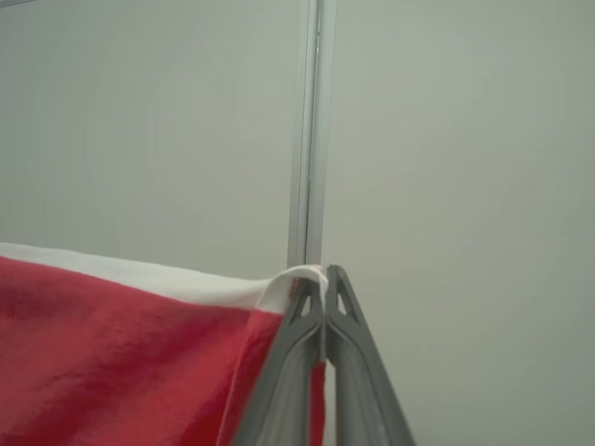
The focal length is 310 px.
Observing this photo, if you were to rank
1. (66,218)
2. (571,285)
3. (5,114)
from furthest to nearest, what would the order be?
(5,114)
(66,218)
(571,285)

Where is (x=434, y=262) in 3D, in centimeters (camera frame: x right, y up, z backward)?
(25.0, -7.2, -53.9)

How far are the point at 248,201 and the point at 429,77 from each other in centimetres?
41.7

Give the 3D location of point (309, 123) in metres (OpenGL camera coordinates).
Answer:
(0.024, 0.197, -0.623)

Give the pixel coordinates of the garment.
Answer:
[77, 354]

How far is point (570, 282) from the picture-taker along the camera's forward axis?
0.469 metres

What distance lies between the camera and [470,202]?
1.720 feet

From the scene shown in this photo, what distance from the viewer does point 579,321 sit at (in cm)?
46.1

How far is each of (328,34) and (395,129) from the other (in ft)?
0.765

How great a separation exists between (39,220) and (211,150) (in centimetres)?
51.8

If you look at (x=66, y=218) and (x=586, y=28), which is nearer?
(x=586, y=28)

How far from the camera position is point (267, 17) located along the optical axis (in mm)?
656

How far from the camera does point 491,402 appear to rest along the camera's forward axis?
0.496 meters

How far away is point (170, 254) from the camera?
0.711 meters

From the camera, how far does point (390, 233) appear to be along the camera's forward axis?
1.856 ft

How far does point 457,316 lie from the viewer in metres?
0.522

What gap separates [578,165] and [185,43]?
806 millimetres

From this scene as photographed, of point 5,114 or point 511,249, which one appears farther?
point 5,114
